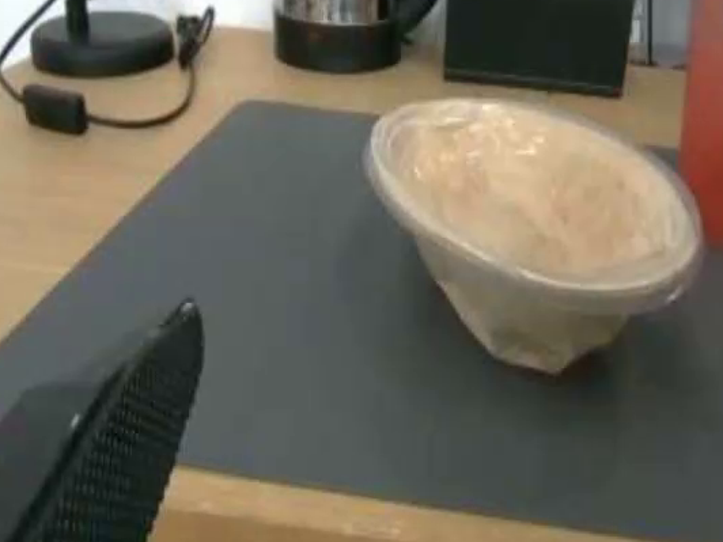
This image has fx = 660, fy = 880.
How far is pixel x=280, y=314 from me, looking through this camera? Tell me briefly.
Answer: Roughly 0.350 m.
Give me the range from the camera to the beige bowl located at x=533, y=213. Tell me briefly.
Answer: Around 0.392 m.
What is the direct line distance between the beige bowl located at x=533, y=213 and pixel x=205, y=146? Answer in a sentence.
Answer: They're about 0.276 m apart.
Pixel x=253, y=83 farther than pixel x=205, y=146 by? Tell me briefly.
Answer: Around 0.150 m, I think.
